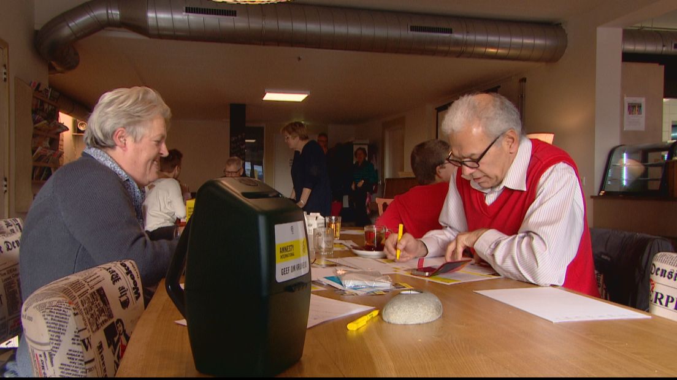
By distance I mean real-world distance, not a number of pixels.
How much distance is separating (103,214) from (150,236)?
0.80m

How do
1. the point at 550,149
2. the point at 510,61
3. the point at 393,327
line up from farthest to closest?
the point at 510,61, the point at 550,149, the point at 393,327

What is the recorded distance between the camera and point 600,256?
2.16 meters

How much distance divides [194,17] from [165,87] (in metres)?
4.60

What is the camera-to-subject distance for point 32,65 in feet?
18.0

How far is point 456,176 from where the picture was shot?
7.68ft

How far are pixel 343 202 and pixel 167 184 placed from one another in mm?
10100

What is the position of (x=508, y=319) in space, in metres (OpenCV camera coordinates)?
(0.38, 0.29, 1.10)

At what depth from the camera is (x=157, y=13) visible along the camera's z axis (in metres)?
4.95

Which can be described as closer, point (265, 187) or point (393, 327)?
point (265, 187)

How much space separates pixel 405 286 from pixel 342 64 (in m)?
6.41

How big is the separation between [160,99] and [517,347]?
158cm

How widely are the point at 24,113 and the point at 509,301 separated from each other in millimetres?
5369

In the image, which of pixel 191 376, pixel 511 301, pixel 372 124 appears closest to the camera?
pixel 191 376

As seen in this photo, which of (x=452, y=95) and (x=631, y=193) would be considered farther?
(x=452, y=95)

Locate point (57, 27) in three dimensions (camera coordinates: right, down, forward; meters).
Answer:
(-2.93, -1.69, 5.10)

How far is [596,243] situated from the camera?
2.19 meters

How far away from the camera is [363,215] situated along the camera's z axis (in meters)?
12.3

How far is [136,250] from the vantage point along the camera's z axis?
154cm

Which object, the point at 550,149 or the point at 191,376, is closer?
the point at 191,376

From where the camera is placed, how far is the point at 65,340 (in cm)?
82

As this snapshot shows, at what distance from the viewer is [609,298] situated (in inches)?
83.0

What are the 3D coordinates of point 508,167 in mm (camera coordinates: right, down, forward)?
(672, -89, 1940)
